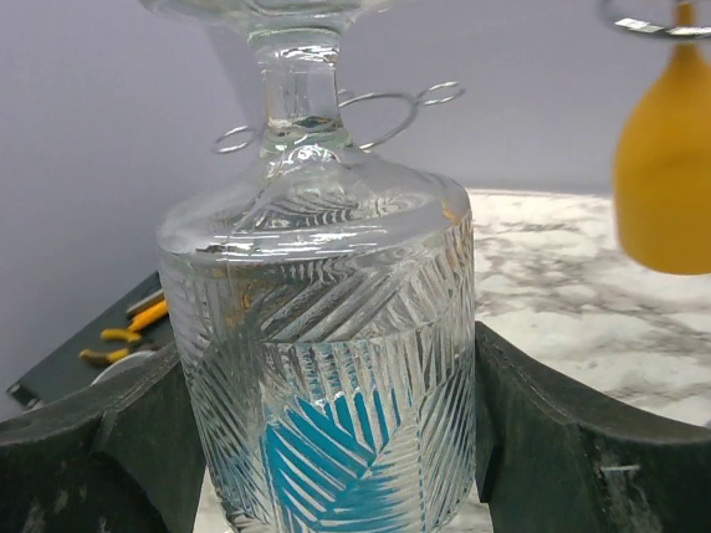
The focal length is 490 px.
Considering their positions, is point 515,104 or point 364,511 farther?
point 515,104

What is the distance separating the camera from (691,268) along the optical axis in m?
0.274

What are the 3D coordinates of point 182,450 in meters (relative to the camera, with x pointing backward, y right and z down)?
(-0.110, -0.039, 0.041)

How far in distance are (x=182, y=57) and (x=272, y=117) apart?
0.865 metres

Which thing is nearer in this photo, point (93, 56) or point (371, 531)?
point (371, 531)

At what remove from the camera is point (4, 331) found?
26.29 inches

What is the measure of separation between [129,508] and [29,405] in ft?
2.363

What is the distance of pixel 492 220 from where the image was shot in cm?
68.3

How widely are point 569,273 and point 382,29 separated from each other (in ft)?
1.401

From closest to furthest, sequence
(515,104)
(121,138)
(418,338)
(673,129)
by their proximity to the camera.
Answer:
(418,338), (673,129), (515,104), (121,138)

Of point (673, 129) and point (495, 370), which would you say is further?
point (673, 129)

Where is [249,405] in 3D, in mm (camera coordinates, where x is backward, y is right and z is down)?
(-86, -19, 25)

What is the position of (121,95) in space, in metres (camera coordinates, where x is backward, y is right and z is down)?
(-0.766, -0.366, -0.268)

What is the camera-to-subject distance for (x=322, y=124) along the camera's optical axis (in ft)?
0.309

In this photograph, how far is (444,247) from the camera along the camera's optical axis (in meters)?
0.088

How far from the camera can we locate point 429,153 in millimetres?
782

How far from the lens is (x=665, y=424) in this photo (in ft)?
0.236

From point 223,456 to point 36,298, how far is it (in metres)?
0.738

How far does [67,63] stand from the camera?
2.297 ft

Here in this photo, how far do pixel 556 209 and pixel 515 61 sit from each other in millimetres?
201

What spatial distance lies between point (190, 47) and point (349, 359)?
3.000 ft

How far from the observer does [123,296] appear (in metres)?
0.794

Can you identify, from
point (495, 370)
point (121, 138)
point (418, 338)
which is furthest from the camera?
point (121, 138)
